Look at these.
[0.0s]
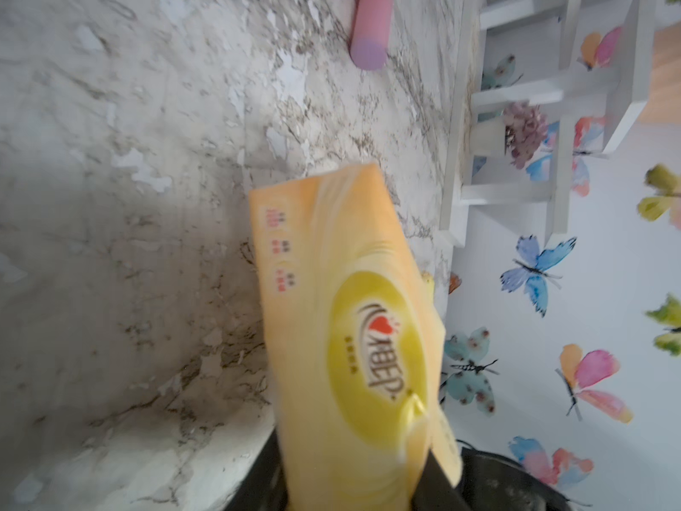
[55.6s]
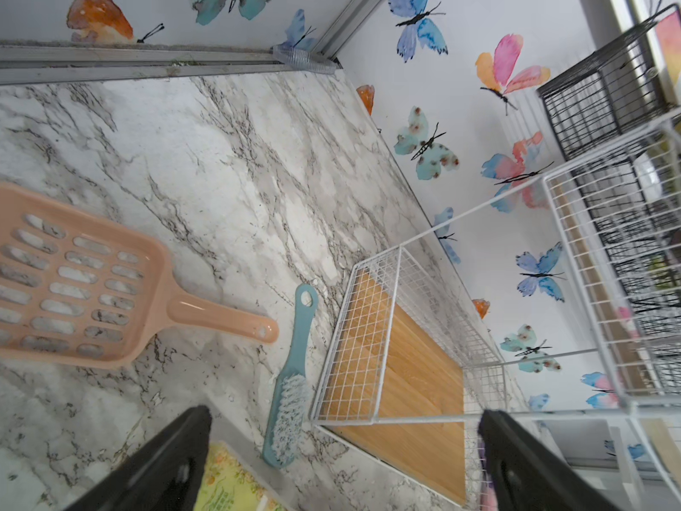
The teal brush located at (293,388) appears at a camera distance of 0.264 m.
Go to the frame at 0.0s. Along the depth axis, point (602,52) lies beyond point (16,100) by 0.446 m.
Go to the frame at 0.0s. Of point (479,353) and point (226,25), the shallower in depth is point (226,25).
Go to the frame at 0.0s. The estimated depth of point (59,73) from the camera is 0.083 m.
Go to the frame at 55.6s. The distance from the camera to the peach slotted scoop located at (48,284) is 0.172 m.
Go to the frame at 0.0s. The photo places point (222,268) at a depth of 0.131 m.
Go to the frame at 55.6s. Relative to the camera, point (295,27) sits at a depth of 0.500 m.
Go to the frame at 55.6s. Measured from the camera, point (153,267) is 0.216 m away.
